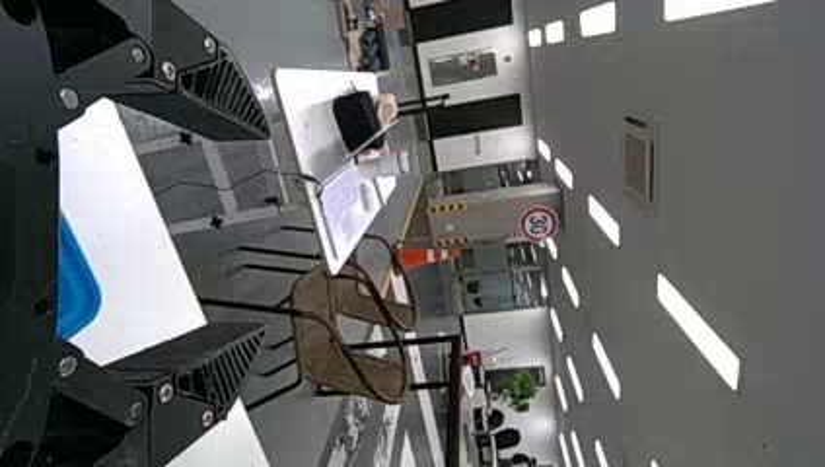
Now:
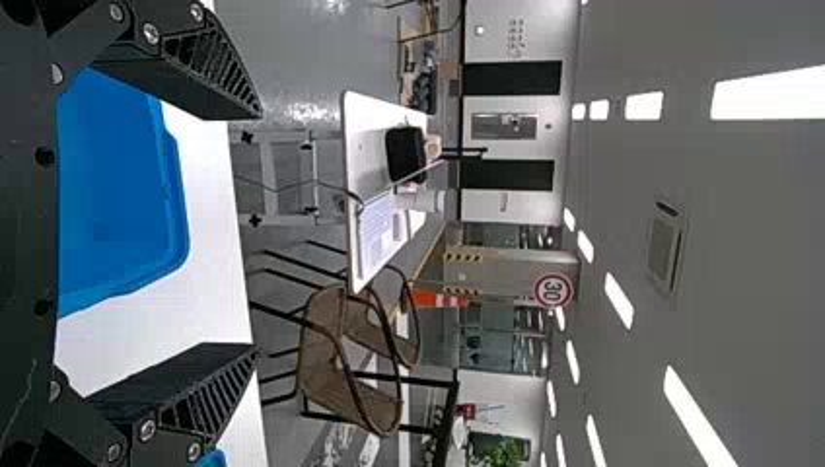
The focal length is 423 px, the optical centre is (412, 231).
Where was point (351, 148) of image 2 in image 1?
[295, 129]
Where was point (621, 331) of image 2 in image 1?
[610, 249]
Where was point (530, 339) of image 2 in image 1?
[527, 273]
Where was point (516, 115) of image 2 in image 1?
[473, 54]
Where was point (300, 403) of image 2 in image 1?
[311, 386]
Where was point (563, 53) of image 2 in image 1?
out of view
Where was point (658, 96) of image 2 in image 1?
[610, 6]
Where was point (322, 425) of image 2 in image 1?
[339, 400]
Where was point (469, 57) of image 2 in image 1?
[414, 1]
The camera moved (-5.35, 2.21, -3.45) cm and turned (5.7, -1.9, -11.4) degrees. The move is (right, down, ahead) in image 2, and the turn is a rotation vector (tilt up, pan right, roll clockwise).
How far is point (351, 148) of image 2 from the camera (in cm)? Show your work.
In image 1: (295, 129)
Lens distortion: small
With the camera's turn undone = (295, 129) rotated by (-5.7, 1.9, 11.4) degrees = (330, 154)
Shift in x = 330 − 351 = -21 px
Pixels from centre = 330 − 412 = -82 px
Depth = (focal length × move right − pixels from centre × move ahead) ÷ shift = (423 × (-5.35) − (-82) × (-3.45)) ÷ (-21) = (-2263.05 − 282.9) ÷ (-21) = -2545.95 ÷ (-21) = 121.2 cm
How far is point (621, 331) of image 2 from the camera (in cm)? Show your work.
In image 1: (610, 249)
Lens distortion: small
With the camera's turn undone = (610, 249) rotated by (-5.7, 1.9, 11.4) degrees = (618, 333)
Shift in x = 618 − 621 = -3 px, too small to triangulate
Depth by eye ≈ 543.0 cm
